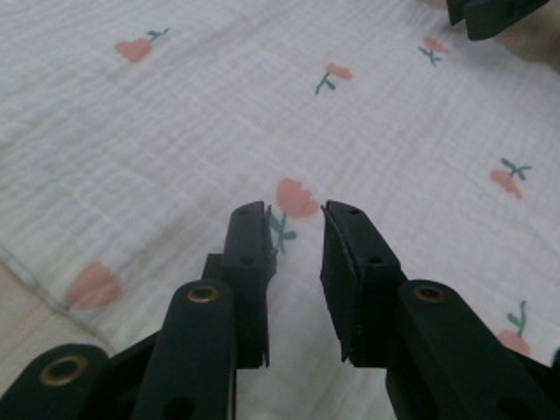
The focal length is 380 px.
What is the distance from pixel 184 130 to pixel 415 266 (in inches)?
4.13

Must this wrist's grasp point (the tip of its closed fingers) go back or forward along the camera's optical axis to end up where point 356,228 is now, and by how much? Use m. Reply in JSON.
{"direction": "back", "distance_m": 0.026}

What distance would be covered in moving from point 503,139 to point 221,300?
194 millimetres

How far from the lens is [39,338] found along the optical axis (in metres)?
0.102

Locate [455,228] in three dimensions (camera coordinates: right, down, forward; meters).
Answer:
(0.074, 0.008, 0.164)

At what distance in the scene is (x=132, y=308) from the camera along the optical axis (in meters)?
0.113

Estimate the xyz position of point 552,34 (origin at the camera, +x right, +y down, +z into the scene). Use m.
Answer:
(0.199, -0.129, 0.288)

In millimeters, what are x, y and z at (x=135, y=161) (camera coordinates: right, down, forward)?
(-55, -18, 140)

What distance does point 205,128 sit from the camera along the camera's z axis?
15.8 cm

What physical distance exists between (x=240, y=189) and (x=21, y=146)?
8.1cm

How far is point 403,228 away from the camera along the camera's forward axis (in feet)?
0.513

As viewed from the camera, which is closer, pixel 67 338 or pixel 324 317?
pixel 67 338

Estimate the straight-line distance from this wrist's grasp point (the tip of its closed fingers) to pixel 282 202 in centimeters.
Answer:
3.5

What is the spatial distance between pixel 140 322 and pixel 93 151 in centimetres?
6.8

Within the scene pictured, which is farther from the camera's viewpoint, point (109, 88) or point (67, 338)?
point (109, 88)

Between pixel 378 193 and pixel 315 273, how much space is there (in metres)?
0.050

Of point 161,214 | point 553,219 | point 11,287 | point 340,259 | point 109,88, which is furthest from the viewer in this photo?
point 553,219

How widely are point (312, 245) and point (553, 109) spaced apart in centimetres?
19.2

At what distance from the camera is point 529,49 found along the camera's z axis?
266mm

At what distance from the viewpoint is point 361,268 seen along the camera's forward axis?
7.3 cm

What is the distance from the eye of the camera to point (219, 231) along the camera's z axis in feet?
0.439

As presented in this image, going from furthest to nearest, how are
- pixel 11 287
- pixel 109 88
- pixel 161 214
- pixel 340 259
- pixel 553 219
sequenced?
pixel 553 219
pixel 109 88
pixel 161 214
pixel 11 287
pixel 340 259

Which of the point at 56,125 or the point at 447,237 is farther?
the point at 447,237

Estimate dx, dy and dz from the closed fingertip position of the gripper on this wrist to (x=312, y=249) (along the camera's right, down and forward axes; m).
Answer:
(0.008, 0.007, 0.025)

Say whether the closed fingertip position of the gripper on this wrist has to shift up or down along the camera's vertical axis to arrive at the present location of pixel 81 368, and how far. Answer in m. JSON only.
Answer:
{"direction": "down", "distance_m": 0.017}

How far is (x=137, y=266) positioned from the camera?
12.0 centimetres

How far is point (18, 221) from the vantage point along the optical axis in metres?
0.117
